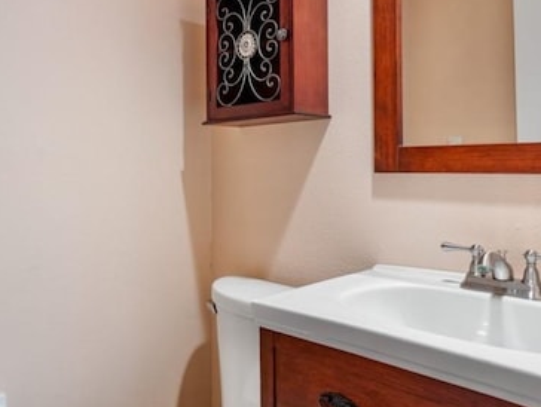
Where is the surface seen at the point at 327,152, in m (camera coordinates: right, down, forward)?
(0.17, -0.16, 1.49)

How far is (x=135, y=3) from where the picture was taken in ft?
5.04

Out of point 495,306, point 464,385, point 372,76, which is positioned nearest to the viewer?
point 464,385

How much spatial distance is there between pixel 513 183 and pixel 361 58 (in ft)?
1.69

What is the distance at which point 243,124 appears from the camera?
5.18 feet

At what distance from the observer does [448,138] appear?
127cm

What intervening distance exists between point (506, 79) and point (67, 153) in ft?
3.83

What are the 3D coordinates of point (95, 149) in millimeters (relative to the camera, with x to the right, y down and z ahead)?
(-541, -168, 1448)

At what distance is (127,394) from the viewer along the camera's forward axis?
157 cm

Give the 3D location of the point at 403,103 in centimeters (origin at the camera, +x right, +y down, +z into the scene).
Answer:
(35, -27, 134)

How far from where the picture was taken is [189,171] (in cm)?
175

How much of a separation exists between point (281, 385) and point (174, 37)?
120 cm

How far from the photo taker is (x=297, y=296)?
1075mm

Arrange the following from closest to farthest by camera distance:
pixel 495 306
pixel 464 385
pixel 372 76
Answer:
pixel 464 385 → pixel 495 306 → pixel 372 76

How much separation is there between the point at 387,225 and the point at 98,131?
89 centimetres

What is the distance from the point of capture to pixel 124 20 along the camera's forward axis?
1506 mm

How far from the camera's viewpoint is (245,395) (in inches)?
56.8

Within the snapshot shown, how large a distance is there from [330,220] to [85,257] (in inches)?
29.5

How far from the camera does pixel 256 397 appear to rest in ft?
4.67

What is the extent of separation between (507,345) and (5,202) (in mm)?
1249

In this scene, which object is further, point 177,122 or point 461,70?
point 177,122

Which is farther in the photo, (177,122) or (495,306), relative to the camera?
(177,122)

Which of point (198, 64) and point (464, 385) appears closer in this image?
point (464, 385)
